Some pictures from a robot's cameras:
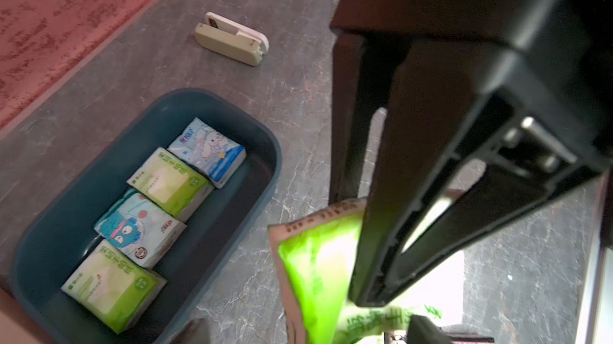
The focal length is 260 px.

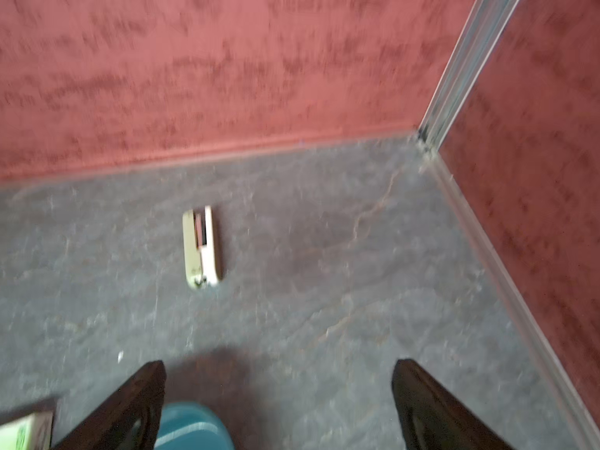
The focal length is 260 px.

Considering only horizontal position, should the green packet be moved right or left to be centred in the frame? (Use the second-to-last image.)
right
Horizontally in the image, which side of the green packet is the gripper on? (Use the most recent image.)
right
